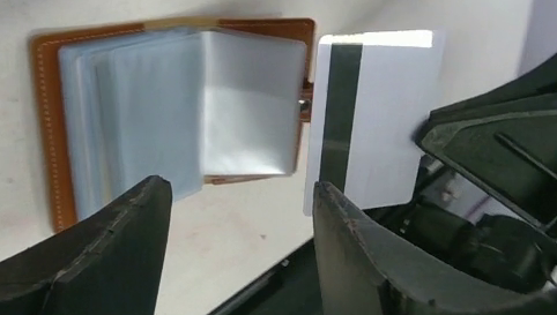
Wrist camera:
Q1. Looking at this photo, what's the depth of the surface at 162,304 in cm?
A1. 33.9cm.

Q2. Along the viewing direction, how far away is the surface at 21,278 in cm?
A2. 7.4cm.

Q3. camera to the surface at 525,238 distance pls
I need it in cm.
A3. 47.6cm.

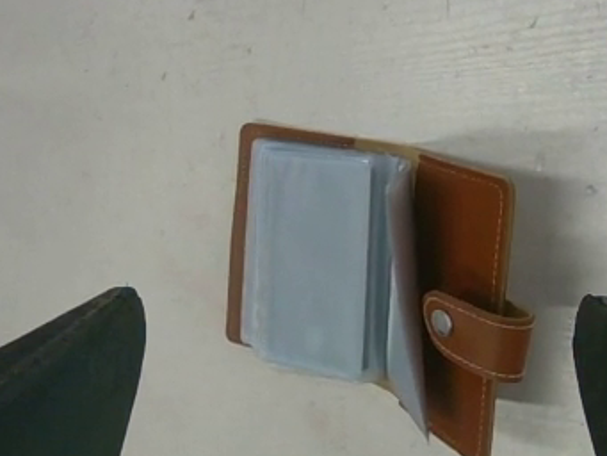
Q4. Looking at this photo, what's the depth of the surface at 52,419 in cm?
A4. 10.9cm.

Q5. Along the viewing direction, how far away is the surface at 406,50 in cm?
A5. 30.9cm.

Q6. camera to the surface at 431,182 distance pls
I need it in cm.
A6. 29.3cm.

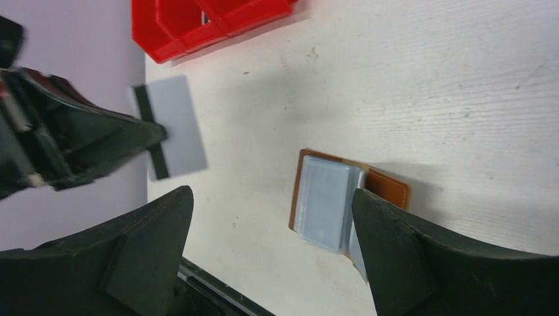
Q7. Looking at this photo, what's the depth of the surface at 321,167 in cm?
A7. 31.8cm.

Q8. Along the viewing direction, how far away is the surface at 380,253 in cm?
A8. 10.9cm.

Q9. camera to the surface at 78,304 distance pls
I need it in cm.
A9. 6.3cm.

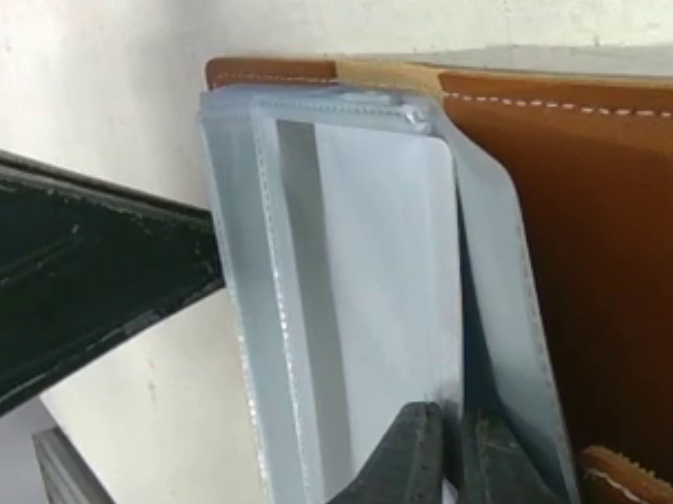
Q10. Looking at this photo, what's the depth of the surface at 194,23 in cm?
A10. 24.0cm.

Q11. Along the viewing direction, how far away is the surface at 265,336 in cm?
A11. 20.2cm.

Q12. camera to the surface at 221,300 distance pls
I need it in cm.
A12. 27.4cm.

